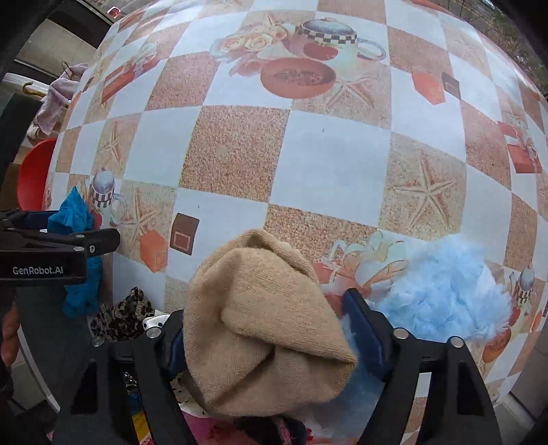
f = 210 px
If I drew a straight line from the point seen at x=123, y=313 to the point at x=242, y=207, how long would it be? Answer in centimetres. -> approx 11.1 cm
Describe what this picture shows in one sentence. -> A robotic gripper holds a tan piece of fabric above a table with a checkered, starfish-patterned covering, with a fluffy light-blue item and other fabric items nearby.
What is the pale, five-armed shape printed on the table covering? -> A starfish
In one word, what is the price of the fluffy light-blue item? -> Unknown
